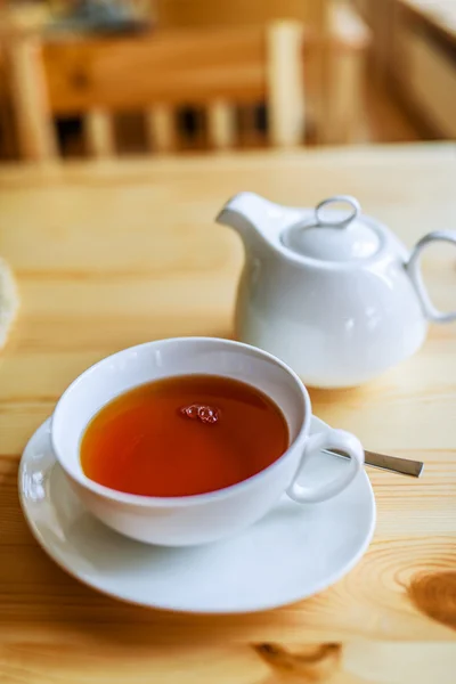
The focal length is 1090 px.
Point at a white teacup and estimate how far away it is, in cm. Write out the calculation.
Position in the image: (211, 504)
Edges: (51, 429), (361, 456)
Span in pixels = √((361 - 51)² + (456 - 429)²) = 311 px
Actual span ≈ 13.7 cm
Distance = focal length × actual span / span in pixels = 1090 × 13.7 / 311 = 48.0 cm
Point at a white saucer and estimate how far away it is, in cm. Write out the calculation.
Position in the image: (201, 569)
Edges: (33, 531), (361, 552)
Span in pixels = √((361 - 33)² + (552 - 531)²) = 329 px
Actual span ≈ 14.1 cm
Distance = focal length × actual span / span in pixels = 1090 × 14.1 / 329 = 46.7 cm
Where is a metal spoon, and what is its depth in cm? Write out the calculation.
Position in the image: (388, 463)
Edges: (324, 449), (422, 470)
Span in pixels = √((422 - 324)² + (470 - 449)²) = 100 px
Actual span ≈ 4.8 cm
Distance = focal length × actual span / span in pixels = 1090 × 4.8 / 100 = 52.3 cm
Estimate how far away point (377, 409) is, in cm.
57.7
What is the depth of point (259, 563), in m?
0.46
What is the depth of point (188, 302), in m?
0.69
